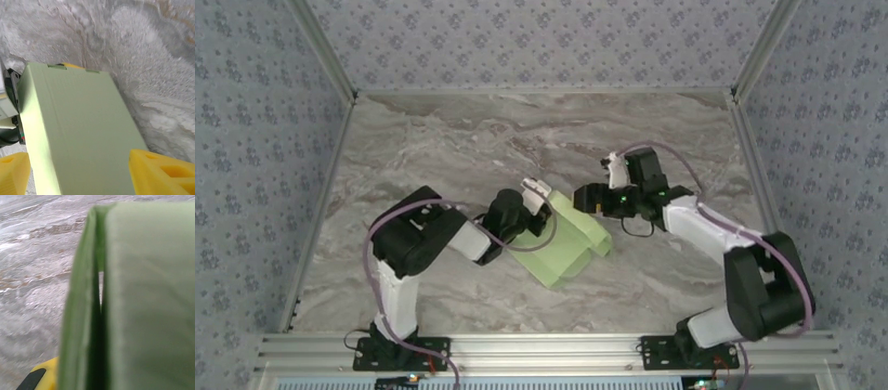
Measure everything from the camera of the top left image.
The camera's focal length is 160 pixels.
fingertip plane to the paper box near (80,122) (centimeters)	3
